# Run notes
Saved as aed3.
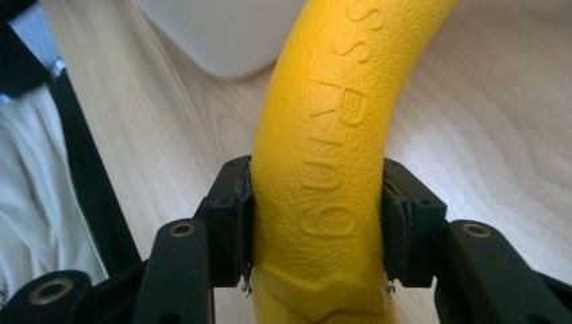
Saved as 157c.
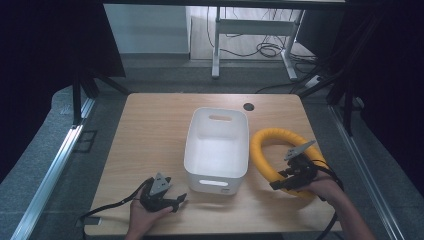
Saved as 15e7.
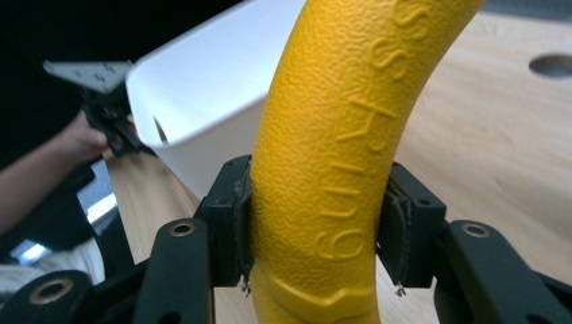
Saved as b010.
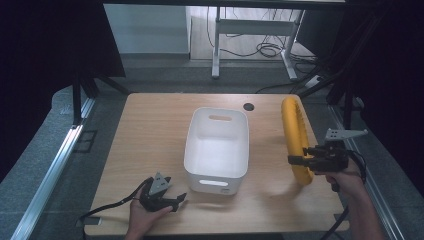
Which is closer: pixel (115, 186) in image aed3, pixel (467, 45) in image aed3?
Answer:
pixel (467, 45) in image aed3
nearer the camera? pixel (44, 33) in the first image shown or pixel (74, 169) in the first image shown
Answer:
pixel (74, 169) in the first image shown
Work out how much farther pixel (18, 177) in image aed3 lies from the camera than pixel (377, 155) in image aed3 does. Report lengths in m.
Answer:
0.243 m
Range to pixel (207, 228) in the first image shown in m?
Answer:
0.070 m
